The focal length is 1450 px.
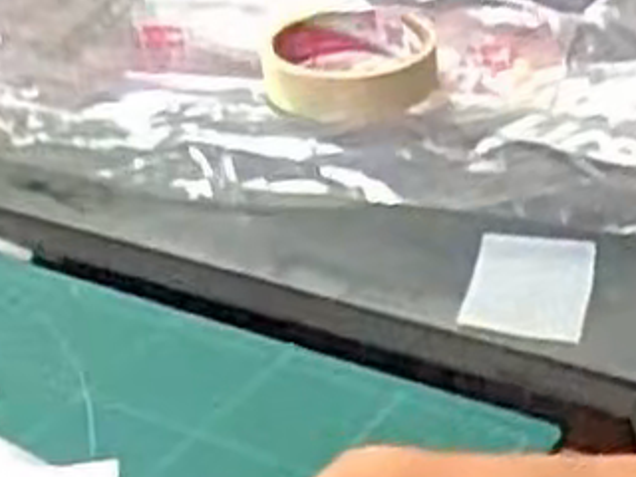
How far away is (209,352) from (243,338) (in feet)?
0.05

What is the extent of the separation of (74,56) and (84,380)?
31.4cm

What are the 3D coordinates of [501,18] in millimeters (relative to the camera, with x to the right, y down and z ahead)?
(104, -125, 818)

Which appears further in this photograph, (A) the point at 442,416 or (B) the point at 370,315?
(B) the point at 370,315

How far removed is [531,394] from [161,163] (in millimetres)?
221

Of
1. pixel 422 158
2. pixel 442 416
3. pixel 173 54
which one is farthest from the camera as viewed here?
pixel 173 54

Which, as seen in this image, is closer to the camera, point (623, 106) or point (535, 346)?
point (535, 346)

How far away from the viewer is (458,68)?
744 mm

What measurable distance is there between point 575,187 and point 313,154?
0.390ft

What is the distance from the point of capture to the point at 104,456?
492mm

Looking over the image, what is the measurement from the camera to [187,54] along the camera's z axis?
79.8 cm

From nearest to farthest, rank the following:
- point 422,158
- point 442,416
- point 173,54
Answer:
point 442,416 → point 422,158 → point 173,54

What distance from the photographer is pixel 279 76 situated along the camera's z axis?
716 millimetres

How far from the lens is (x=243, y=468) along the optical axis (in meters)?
0.49

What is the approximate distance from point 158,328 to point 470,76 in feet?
0.85

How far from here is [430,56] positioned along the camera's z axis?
71.9 centimetres

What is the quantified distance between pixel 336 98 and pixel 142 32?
0.522 feet

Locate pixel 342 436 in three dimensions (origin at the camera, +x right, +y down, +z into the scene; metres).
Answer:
(0.009, 0.067, 0.493)

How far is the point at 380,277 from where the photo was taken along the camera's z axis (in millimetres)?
595

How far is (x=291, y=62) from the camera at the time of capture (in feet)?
2.47

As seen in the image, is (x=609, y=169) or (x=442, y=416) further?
(x=609, y=169)

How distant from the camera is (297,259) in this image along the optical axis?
0.61 meters

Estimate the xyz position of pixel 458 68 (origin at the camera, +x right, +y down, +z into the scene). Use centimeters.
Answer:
(7.2, -8.7, 74.4)
